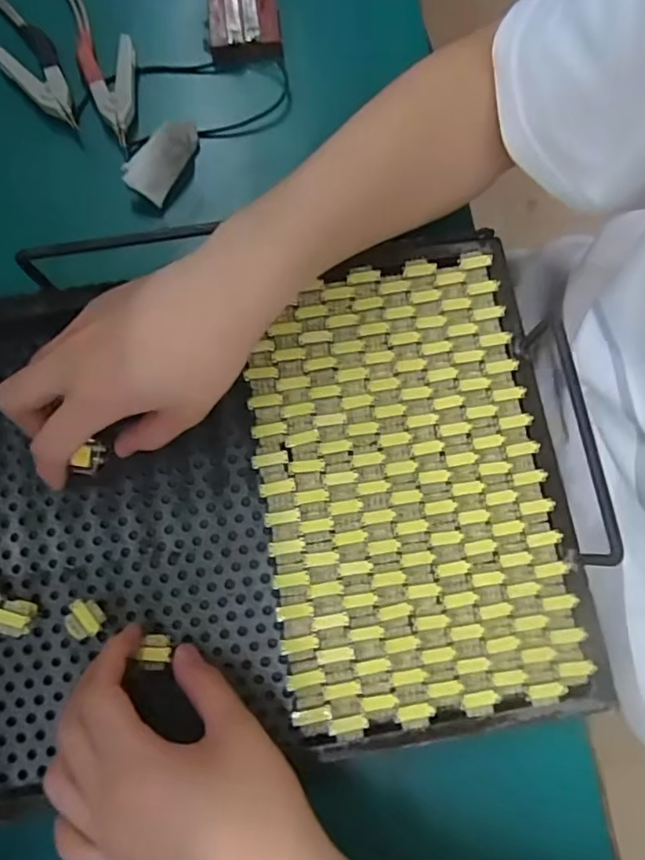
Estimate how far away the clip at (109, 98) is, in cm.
38.7
